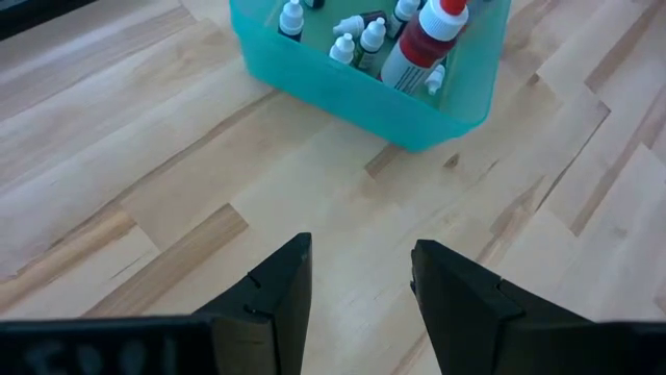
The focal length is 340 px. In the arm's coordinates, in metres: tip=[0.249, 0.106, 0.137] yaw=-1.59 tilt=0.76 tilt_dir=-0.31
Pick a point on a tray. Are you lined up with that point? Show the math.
Tray: at (354, 94)
Going straight down, the gripper lands at: (299, 288)
Error right in the image: about 0.025 m
Error up in the image: about 0.125 m
Image right, in the arm's axes = (cos(yaw), sin(yaw)) = (cos(-1.59), sin(-1.59)) = (-0.019, -1.000)
Image up, in the arm's axes = (-sin(yaw), cos(yaw)) = (1.000, -0.019)
Move = error right * image right + error up * image up = 0.025 * (-0.019, -1.000) + 0.125 * (1.000, -0.019) = (0.125, -0.027) m
Target = tip + move = (0.249, 0.106) + (0.125, -0.027) = (0.374, 0.079) m
Distance to move = sqrt(0.125^2 + (-0.027)^2) = 0.128 m
Lined up (within 0.02 m)? 0.128 >= 0.02, so no
